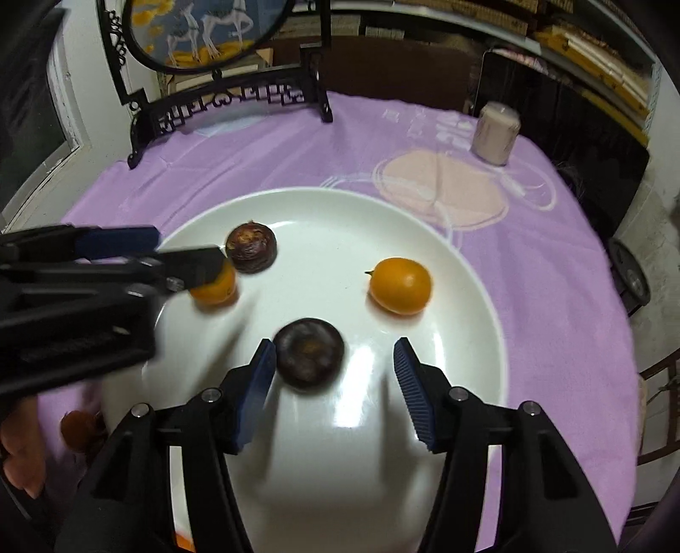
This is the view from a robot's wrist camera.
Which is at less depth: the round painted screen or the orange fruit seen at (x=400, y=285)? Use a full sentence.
Comparing the round painted screen with the orange fruit seen at (x=400, y=285), the nearer to the camera is the orange fruit.
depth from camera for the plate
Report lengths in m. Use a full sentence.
From the viewpoint of this photo, the plate is 0.150 metres away.
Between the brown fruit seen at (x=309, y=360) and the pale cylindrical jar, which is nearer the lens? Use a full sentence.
Of the pale cylindrical jar and the brown fruit seen at (x=309, y=360), nearest the camera position is the brown fruit.
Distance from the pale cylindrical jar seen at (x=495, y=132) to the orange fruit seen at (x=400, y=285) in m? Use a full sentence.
The segment joining the orange fruit seen at (x=400, y=285) and the pale cylindrical jar has a length of 0.308 metres.
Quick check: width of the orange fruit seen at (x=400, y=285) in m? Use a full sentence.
From the image, the width of the orange fruit seen at (x=400, y=285) is estimated at 0.039 metres.
